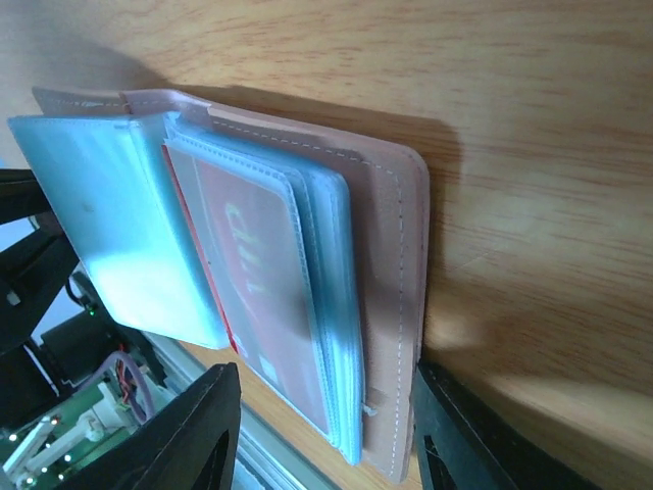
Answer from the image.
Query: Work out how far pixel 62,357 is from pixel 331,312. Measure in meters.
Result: around 0.41 meters
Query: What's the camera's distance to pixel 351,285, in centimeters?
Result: around 8 centimeters
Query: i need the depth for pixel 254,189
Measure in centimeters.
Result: around 8 centimeters
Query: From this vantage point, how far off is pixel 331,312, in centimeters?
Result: around 9 centimeters
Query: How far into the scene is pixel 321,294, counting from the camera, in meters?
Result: around 0.09 meters
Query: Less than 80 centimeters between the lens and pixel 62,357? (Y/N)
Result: Y
